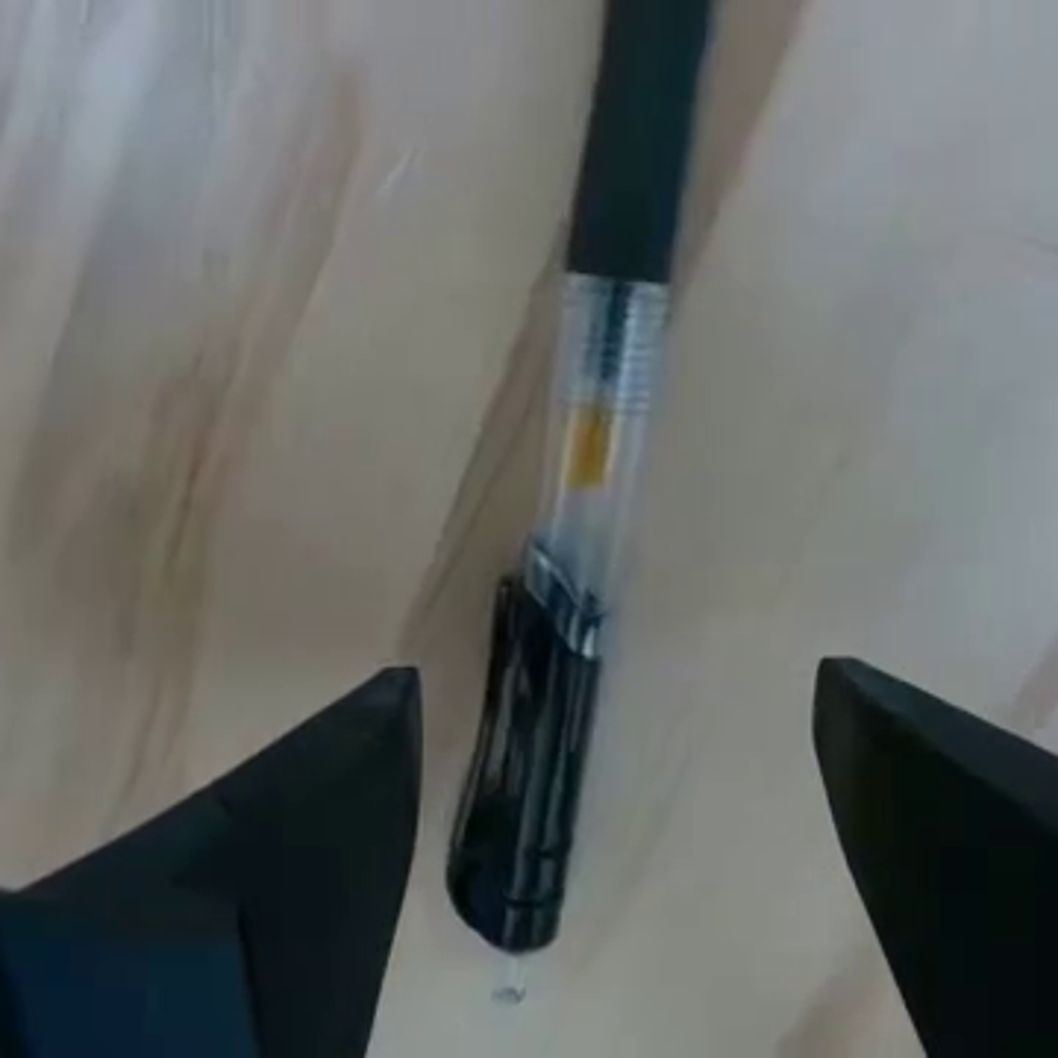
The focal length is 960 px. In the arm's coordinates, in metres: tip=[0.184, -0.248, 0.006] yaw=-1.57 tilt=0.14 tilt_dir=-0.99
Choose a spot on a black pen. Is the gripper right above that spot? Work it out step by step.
Black pen: at (577, 530)
Spot straight below the gripper: (603, 679)
Offset right in the picture ≈ -0.003 m
Offset up in the picture ≈ 0.018 m
Picture right, in the arm's axes = (cos(yaw), sin(yaw)) = (cos(-1.57), sin(-1.57)) = (0.001, -1.000)
Picture up, in the arm's axes = (-sin(yaw), cos(yaw)) = (1.000, 0.001)
Move = offset right · picture right + offset up · picture up = -0.003 · (0.001, -1.000) + 0.018 · (1.000, 0.001) = (0.018, 0.003) m
Goal = tip + move = (0.184, -0.248) + (0.018, 0.003) = (0.202, -0.245) m
Length of the move = √(0.018² + 0.003²) = 0.018 m
Lined up (within 0.02 m)? 0.018 < 0.02, so yes
